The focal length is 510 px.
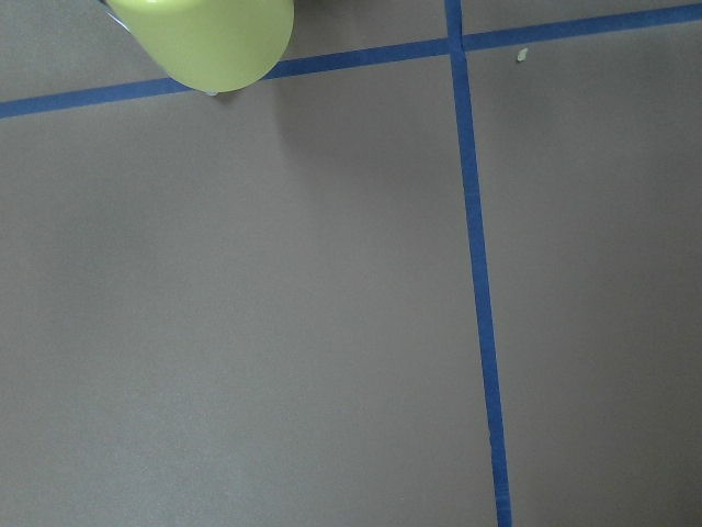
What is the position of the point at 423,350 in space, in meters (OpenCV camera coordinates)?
(0.048, 0.056, 0.341)

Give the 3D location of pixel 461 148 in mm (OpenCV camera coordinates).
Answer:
(70, -75, 326)

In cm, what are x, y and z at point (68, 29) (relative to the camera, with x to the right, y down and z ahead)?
(-18.3, -15.4, 32.9)

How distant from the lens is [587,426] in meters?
0.342

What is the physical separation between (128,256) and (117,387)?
0.301 feet

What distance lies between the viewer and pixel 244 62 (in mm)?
228

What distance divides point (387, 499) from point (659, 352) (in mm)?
207

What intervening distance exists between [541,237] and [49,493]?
38.6 centimetres

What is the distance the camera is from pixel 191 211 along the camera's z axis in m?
0.338

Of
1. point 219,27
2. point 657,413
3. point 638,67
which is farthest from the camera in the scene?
point 657,413

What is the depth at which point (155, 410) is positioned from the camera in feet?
1.162

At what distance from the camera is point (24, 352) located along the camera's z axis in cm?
35.4

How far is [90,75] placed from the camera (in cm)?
33.1

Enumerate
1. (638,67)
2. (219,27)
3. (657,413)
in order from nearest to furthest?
(219,27) → (638,67) → (657,413)

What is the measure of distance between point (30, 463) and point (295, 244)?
249 millimetres

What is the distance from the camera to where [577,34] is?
1.036 feet

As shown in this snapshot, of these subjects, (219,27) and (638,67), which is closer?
(219,27)

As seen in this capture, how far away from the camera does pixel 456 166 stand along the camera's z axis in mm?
328

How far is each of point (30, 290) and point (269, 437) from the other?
0.192 m

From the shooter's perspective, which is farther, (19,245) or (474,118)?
(19,245)

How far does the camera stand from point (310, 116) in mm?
328

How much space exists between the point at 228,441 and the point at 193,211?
0.526 feet

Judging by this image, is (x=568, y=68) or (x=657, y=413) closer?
(x=568, y=68)
